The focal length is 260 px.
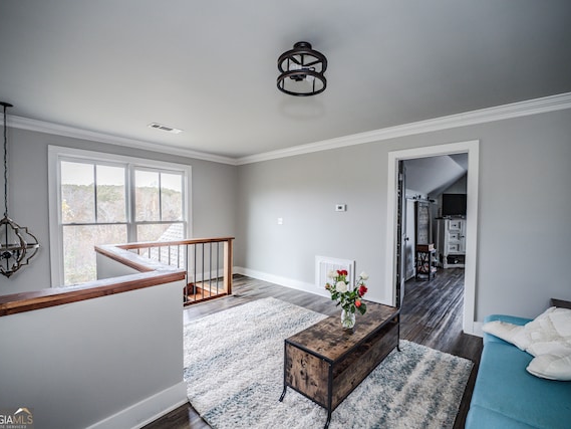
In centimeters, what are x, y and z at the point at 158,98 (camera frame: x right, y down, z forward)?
(-131, -119, 275)

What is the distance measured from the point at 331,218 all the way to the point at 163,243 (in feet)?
8.43

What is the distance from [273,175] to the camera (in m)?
5.24

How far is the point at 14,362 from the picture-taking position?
4.45 ft

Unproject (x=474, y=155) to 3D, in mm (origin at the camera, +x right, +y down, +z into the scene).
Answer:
(2220, -694, 3030)

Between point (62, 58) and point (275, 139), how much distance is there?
107 inches

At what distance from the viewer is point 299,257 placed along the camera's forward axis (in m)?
4.83

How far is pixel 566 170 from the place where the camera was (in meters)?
2.55

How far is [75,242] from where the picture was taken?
3898mm

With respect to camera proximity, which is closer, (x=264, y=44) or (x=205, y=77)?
(x=264, y=44)

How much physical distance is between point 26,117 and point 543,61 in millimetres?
5363

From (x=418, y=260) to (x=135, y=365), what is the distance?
5931 millimetres

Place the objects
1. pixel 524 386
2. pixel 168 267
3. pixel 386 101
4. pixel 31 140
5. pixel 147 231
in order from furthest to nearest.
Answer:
pixel 147 231 → pixel 31 140 → pixel 386 101 → pixel 168 267 → pixel 524 386

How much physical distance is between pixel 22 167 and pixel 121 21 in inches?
120

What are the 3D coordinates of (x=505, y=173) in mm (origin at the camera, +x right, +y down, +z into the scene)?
(2446, -456, 2858)

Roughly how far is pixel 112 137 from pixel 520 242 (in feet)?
18.4

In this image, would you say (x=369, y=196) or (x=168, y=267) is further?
(x=369, y=196)

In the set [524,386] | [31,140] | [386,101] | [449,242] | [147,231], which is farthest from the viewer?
[449,242]

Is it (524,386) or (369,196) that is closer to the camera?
(524,386)

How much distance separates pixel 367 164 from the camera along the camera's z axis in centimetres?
393

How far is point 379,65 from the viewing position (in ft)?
6.71

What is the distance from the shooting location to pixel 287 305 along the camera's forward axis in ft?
12.9

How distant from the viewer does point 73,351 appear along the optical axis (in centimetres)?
153
